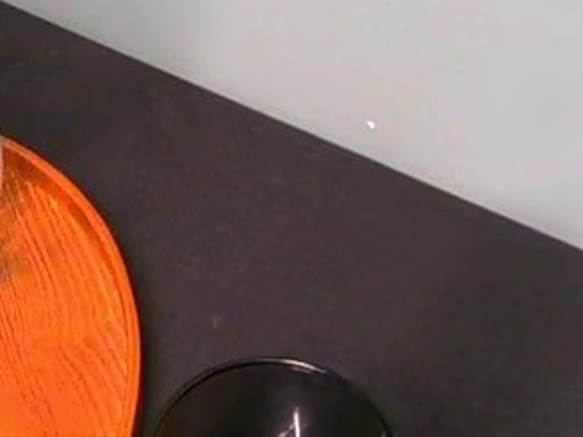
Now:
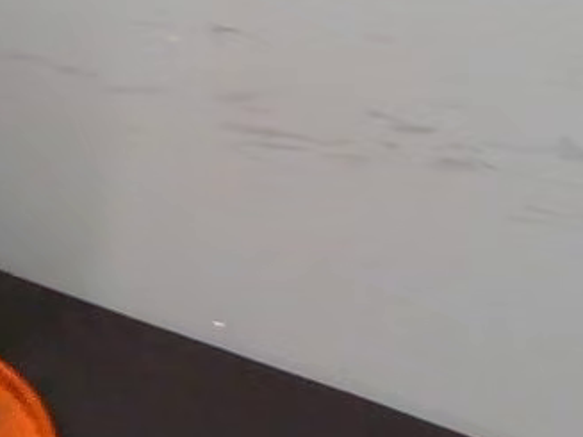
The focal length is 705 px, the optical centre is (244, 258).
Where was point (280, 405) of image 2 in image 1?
[451, 255]
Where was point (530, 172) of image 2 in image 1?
out of view
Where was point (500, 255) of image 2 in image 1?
out of view
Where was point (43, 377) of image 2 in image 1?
[125, 191]
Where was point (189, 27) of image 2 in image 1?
out of view
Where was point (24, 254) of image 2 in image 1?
[105, 12]
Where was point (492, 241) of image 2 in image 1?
out of view
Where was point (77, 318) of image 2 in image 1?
[174, 105]
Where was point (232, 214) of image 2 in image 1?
out of view
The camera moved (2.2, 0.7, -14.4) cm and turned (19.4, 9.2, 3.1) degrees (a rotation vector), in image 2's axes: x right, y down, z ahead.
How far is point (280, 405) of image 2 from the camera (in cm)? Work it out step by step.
Same point in image 1: (451, 255)
Lens distortion: small
Without the rotation = (451, 255) rotated by (-19.4, -9.2, -3.1) degrees = (346, 490)
Shift in y = 490 − 405 = 85 px
Pixels from centre = 490 − 258 = 232 px
Depth = (focal length × move down − pixels from centre × move ahead) ÷ shift = (705 × 0.7 − 232 × (-14.4)) ÷ 85 = (493.5 − (-3340.8)) ÷ 85 = 3834.3 ÷ 85 = 45.1 cm
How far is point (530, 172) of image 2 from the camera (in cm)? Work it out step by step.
Same point in image 1: out of view, so can't triangulate
Depth ≈ 37.1 cm
